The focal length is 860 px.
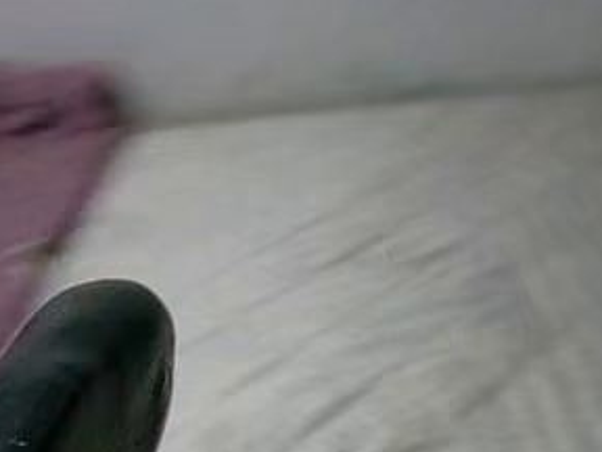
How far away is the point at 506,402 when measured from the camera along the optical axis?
70.9cm

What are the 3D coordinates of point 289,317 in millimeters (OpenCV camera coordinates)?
(-12, 95, 880)

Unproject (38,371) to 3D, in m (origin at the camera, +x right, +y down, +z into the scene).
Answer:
(-0.023, 0.013, 0.077)

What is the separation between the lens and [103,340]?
86 mm

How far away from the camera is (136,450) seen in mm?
93

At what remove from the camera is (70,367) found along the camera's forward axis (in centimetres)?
7.8

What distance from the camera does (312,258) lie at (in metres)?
0.990

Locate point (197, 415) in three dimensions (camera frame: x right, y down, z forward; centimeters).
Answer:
(-9.1, 16.7, 75.0)

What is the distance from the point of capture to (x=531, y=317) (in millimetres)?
826

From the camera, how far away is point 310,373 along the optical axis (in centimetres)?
78.7

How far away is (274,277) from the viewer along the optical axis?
3.143ft

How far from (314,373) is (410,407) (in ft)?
0.346

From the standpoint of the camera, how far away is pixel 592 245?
0.942 metres

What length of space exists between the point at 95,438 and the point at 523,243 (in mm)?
930
